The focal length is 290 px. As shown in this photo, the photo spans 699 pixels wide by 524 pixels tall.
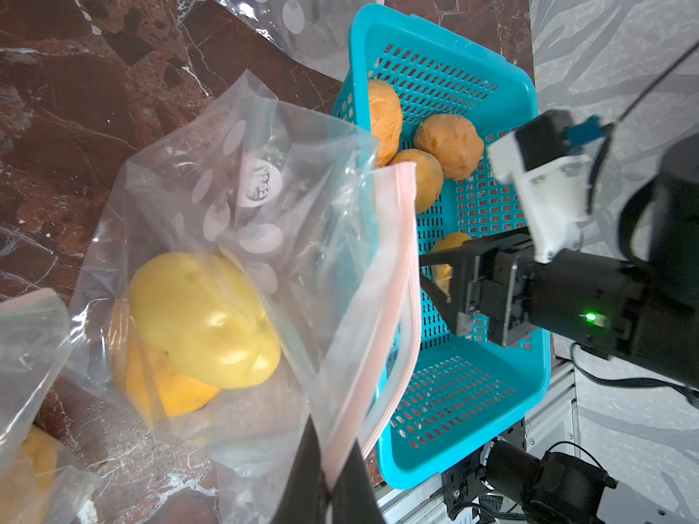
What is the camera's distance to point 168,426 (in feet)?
0.727

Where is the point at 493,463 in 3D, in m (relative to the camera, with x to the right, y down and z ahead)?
(0.204, 0.270, 0.437)

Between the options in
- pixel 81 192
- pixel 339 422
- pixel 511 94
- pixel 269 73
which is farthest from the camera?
pixel 511 94

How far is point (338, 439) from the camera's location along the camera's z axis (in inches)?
3.04

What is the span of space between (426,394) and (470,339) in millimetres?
122

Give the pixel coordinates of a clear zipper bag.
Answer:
(266, 216)

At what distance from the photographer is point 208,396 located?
20.3 cm

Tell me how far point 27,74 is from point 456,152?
0.379 m

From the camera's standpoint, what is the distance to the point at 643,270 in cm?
17.8

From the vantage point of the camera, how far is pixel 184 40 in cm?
23.7

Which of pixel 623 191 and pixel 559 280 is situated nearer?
pixel 559 280

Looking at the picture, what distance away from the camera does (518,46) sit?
0.540 metres

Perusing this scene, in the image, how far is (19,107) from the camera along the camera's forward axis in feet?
0.590

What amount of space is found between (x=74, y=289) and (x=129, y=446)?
11.9 centimetres

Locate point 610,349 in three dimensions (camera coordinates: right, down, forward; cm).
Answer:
(15.5, 4.9, 18.6)

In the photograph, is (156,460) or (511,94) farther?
(511,94)

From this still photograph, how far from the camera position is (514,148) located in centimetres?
21.3

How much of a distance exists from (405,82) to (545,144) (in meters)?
0.154
